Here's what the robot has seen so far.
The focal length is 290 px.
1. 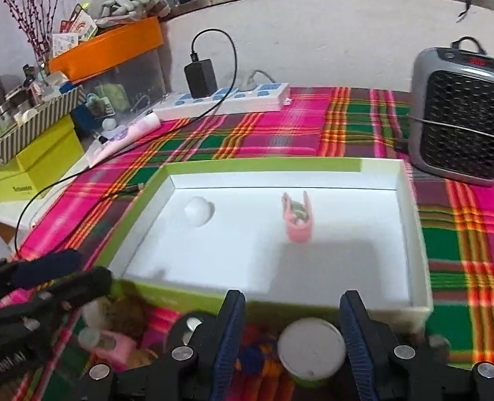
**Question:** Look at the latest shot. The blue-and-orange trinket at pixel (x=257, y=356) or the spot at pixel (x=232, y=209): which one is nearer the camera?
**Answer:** the blue-and-orange trinket at pixel (x=257, y=356)

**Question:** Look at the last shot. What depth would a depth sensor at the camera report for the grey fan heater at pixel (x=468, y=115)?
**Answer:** ~18.6 cm

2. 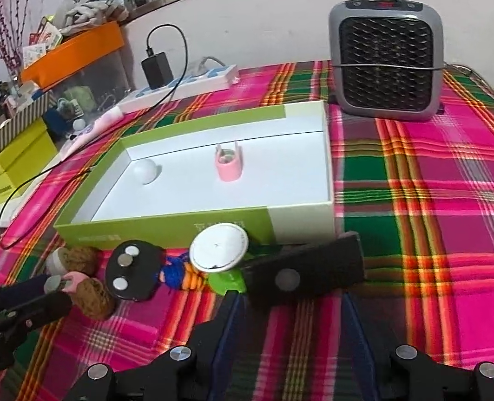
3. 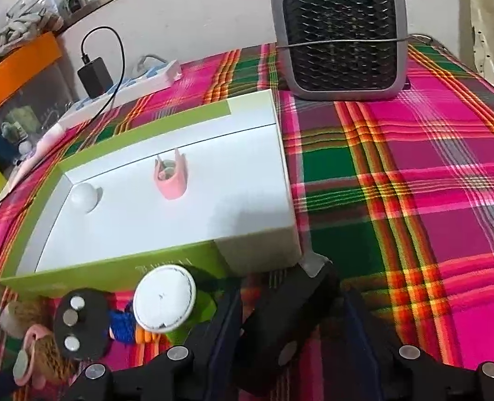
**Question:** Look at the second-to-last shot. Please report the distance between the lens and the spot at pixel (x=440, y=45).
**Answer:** ~19.6 cm

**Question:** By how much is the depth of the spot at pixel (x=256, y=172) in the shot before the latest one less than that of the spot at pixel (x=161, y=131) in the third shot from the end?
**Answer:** 23.3 cm

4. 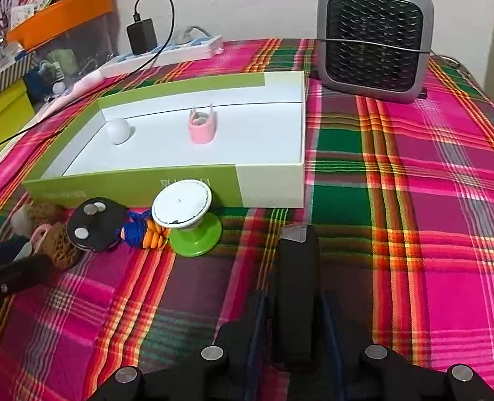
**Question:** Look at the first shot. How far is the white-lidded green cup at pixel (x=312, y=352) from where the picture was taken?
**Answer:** ~12.5 cm

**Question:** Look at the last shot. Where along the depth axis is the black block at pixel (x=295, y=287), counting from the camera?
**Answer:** ~10.7 cm

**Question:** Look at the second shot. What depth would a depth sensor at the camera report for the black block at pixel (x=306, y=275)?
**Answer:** ~14.1 cm

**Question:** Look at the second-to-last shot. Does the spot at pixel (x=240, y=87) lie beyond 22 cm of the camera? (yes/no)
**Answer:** yes

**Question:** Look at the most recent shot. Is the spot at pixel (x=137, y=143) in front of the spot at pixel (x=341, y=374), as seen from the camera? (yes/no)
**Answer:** no

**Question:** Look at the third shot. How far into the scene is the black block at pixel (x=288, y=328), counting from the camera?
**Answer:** ~10.2 cm

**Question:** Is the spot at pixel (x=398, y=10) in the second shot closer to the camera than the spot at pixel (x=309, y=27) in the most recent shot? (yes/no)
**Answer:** yes

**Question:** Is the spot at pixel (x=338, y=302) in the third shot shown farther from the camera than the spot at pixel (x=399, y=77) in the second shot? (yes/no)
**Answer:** no

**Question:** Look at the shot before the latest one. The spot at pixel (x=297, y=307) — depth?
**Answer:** ~10.6 cm

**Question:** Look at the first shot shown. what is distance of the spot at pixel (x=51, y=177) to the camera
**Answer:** ~44.2 cm

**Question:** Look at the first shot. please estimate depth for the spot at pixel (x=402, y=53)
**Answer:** ~45.0 cm

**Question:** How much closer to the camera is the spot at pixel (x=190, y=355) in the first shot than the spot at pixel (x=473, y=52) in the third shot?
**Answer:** 32.4 cm

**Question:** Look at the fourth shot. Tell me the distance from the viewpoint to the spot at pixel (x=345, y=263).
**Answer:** ~14.2 cm

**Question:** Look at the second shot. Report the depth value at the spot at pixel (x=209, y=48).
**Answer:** ~60.8 cm

